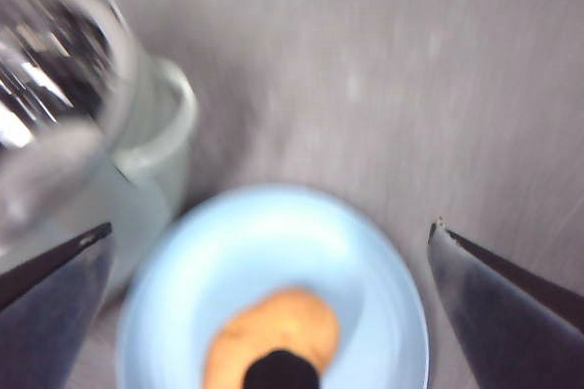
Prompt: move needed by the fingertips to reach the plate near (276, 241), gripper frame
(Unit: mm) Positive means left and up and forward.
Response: (-2, -115, 174)

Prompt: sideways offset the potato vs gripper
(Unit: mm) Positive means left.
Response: -4

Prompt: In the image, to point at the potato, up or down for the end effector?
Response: down

